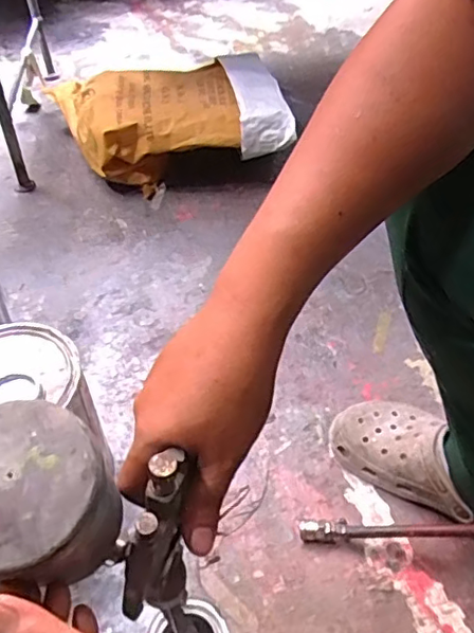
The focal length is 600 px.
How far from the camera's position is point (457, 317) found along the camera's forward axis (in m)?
0.432

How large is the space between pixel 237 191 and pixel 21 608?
1021 mm

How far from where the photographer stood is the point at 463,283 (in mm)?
406

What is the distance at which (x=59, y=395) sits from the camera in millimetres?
622

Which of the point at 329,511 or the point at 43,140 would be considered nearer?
the point at 329,511

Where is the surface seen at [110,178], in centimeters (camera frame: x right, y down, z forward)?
(-25.4, -27.7, 118.0)

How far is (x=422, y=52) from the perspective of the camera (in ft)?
1.067

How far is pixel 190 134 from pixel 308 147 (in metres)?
0.770

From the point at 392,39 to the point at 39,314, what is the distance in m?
0.775

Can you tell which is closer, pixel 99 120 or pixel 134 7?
pixel 99 120

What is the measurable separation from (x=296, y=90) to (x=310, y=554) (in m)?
1.114

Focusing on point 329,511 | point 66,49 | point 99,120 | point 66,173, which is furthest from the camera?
point 66,49

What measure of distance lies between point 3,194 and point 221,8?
3.519ft

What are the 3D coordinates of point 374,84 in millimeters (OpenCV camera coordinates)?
(79, -134, 336)

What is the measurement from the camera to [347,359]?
89.7 cm

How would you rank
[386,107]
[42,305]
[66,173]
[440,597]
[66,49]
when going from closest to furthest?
[386,107]
[440,597]
[42,305]
[66,173]
[66,49]

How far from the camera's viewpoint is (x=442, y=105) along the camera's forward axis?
0.332 meters

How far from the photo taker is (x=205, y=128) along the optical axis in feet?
3.564

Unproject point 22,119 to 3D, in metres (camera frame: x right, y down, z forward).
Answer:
(-0.532, -0.490, 1.447)

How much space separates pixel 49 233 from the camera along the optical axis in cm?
112.5

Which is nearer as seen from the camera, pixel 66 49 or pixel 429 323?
pixel 429 323

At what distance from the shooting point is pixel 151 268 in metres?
1.046

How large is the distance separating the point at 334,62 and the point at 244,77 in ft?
1.558
